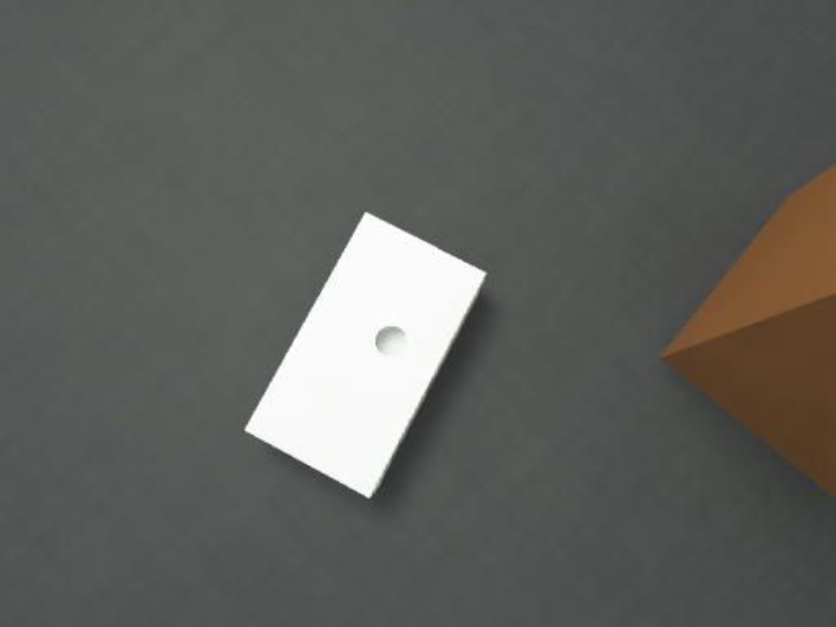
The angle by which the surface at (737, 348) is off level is 90°.
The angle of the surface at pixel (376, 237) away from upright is 90°.
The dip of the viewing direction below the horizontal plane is 80°.
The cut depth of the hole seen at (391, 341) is 1 centimetre.
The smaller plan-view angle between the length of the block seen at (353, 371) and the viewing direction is 32°.
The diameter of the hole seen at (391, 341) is 1 centimetre.
